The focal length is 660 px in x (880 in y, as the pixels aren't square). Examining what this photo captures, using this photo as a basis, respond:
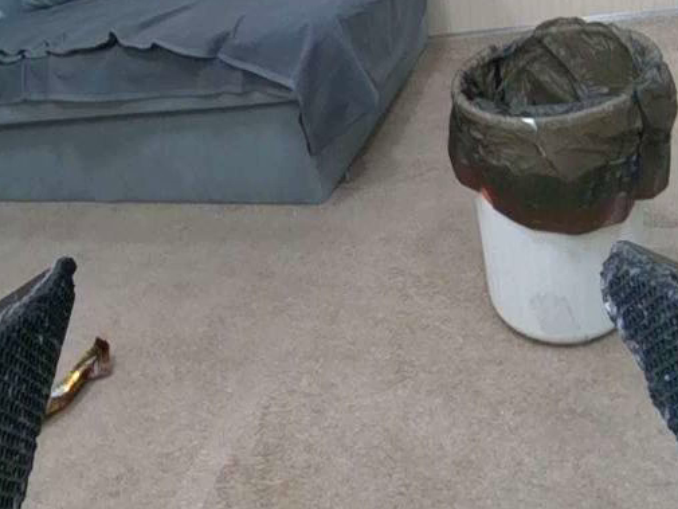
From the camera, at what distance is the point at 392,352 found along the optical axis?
0.92 m

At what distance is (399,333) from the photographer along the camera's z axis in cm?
94.5

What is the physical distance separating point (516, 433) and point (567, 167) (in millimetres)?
233

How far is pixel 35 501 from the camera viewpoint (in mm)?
771

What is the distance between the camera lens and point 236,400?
865mm

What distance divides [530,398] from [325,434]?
25.0 centimetres

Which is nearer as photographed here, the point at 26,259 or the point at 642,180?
the point at 642,180

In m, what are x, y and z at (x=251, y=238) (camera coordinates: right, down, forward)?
(-0.163, -0.022, 1.198)

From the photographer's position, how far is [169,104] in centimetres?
126.5

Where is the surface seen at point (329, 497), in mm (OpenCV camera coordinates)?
(-13, 204, 747)

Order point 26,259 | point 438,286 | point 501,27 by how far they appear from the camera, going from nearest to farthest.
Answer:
1. point 438,286
2. point 26,259
3. point 501,27

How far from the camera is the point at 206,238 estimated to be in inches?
48.32

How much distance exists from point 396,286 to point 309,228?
22.4cm

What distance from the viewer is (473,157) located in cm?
83.2

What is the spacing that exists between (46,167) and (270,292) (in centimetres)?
75.3

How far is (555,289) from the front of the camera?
0.85m

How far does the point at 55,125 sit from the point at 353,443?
0.97 meters

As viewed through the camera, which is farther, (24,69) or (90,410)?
(24,69)

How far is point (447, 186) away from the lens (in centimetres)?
120.7

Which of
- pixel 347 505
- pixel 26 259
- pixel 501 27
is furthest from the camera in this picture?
pixel 501 27

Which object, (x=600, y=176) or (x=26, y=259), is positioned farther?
(x=26, y=259)

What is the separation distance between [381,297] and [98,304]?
0.49 meters

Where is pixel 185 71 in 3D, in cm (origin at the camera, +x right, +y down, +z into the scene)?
(-29.2, -25.9, 122.0)
